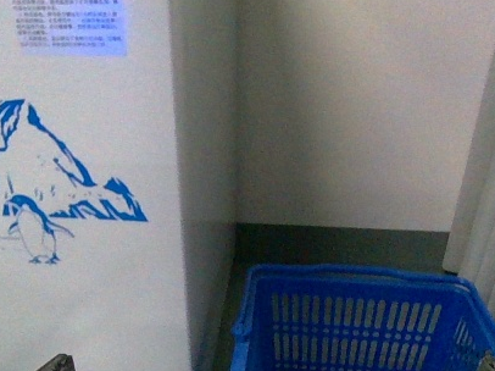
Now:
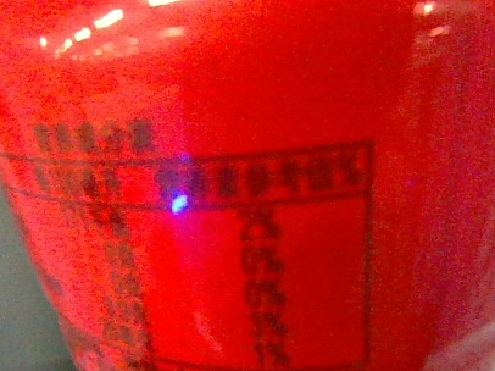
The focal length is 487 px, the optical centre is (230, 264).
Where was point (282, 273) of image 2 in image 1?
out of view
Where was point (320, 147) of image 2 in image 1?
out of view
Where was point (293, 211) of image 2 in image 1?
out of view
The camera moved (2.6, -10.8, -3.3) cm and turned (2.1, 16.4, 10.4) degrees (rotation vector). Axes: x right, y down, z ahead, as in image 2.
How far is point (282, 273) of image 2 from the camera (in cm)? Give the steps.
Same point in image 1: out of view, so can't triangulate
Depth: about 4.9 cm
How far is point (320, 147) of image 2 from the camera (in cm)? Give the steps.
Same point in image 1: out of view, so can't triangulate
Depth: about 4.6 cm
